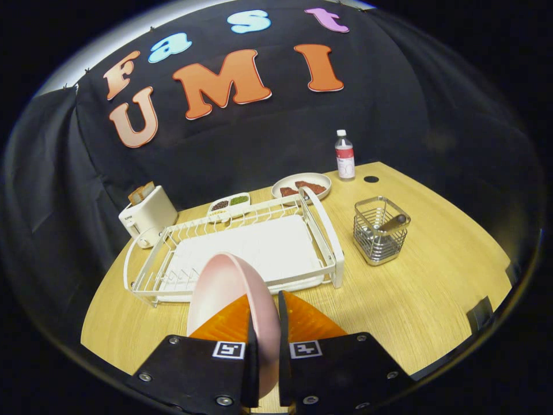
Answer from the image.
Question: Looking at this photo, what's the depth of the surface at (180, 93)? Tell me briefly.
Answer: Estimated at 56.1 centimetres.

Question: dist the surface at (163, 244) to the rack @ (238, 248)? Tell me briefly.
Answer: Somewhere around 27.4 centimetres.

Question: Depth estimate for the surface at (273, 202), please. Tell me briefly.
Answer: About 48.2 centimetres.

